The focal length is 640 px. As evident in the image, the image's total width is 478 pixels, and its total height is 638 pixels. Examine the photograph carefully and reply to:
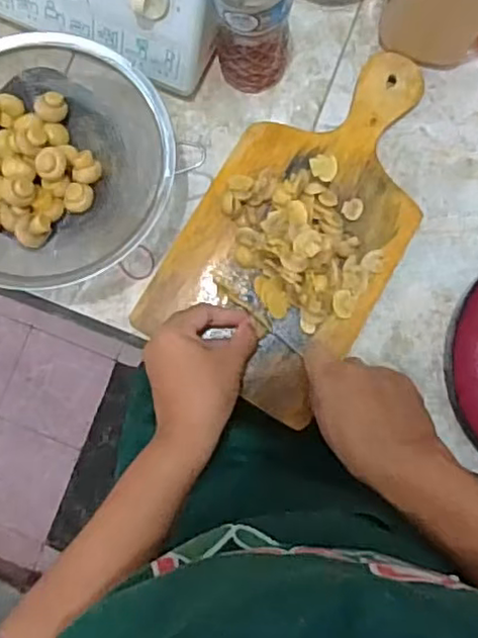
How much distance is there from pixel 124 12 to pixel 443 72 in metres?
0.31

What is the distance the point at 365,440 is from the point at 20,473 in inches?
42.77

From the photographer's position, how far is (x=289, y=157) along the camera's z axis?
59.1 centimetres

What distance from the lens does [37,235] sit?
511 millimetres

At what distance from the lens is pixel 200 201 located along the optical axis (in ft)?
1.96

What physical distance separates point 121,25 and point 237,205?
191 millimetres

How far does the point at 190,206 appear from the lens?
1.980ft

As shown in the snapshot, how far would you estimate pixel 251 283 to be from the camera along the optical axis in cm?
58.3

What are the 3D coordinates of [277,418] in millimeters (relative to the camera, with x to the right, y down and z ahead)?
(33, 83, 587)

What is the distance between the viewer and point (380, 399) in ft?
1.63

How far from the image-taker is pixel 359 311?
1.928 feet

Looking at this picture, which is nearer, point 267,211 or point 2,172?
point 2,172

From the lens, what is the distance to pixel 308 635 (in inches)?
8.87

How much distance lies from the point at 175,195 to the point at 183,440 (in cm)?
24.8

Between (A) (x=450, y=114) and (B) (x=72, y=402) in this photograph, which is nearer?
(A) (x=450, y=114)

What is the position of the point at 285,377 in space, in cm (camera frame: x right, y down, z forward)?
(4.0, 4.8, 58.6)

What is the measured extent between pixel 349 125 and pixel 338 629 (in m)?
0.47

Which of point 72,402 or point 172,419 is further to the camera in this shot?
point 72,402

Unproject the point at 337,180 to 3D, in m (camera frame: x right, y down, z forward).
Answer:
(0.090, -0.133, 0.591)

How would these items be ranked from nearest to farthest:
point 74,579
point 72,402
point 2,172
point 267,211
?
point 74,579, point 2,172, point 267,211, point 72,402

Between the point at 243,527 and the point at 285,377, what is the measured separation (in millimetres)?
217

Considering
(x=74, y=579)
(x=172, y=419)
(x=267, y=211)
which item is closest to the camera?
(x=74, y=579)

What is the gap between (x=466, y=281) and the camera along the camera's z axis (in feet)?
1.97
